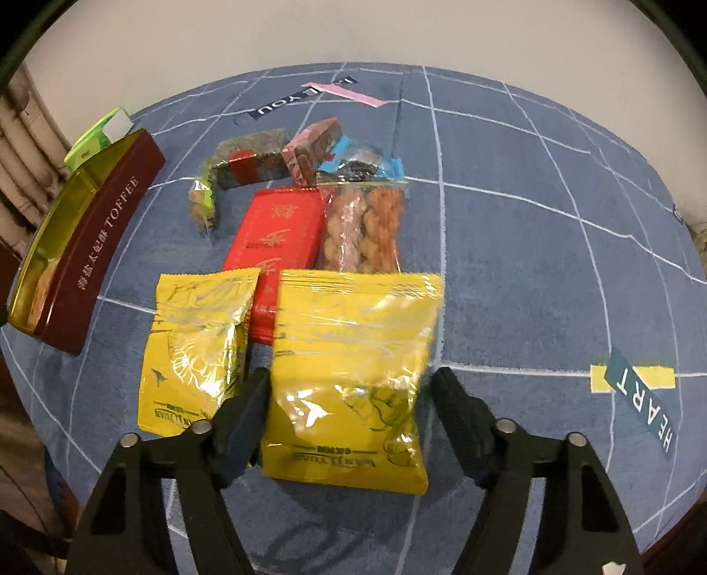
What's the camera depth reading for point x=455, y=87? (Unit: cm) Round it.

26

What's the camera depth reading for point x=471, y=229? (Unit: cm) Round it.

16

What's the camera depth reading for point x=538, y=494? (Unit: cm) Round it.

9

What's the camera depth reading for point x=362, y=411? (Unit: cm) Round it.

10

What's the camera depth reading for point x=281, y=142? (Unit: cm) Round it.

17

